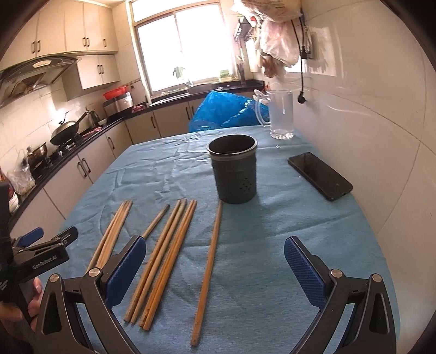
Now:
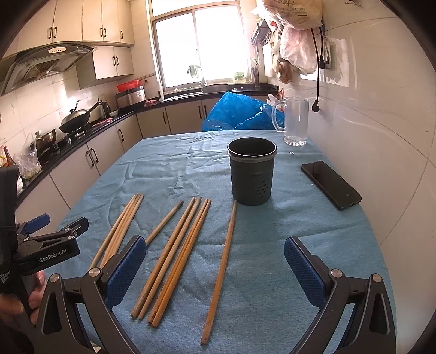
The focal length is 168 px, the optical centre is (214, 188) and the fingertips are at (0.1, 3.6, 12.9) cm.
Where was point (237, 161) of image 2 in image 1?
[217, 161]
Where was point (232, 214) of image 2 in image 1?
[218, 214]
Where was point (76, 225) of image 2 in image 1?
[66, 234]
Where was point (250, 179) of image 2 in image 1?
[232, 177]
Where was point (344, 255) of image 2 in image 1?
[338, 247]
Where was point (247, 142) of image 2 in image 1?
[227, 140]
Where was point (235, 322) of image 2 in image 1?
[224, 323]
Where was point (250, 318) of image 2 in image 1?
[239, 319]
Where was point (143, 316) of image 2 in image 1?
[135, 320]
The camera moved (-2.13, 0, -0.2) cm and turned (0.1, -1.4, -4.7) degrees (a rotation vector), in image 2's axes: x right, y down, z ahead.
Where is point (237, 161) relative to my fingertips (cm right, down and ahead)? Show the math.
In image 1: (217, 161)
Lens distortion: small
Without the rotation = (217, 161) rotated by (-0.1, 1.4, 4.7) degrees = (223, 162)
Disparity in x = 223 - 237 = -14 px
Pixels from centre = 223 - 214 = 9 px
Depth = (focal length * move right - pixels from centre * move ahead) / disparity = (168 * (-2.13) - 9 * (-0.2)) / (-14) = (-357.84 - (-1.8)) / (-14) = -356.04 / (-14) = 25.4 cm
Right of the camera = (x - centre x) * depth / focal length = (237 - 214) * 25.4 / 168 = 3.5 cm
Down from the camera = (y - centre y) * depth / focal length = (161 - 188) * 25.4 / 168 = -4.1 cm
From the fingertips = (right, down, depth) - fingertips = (3.5, -4.1, 25.4) - (0.1, 3.6, 12.9) = (3.4, -7.7, 12.5) cm
Would closing now pinch that exact spot? no
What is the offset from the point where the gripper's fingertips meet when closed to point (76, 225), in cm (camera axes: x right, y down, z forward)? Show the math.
In image 1: (66, 234)
Lens distortion: too large to triangulate
Depth: about 14.9 cm
Right of the camera: about -17.0 cm
Down from the camera: about 4.5 cm
From the fingertips = (right, down, depth) - fingertips = (-17.0, 4.5, 14.9) - (0.1, 3.6, 12.9) = (-17.1, 0.9, 2.0) cm
Would closing now pinch that exact spot? no
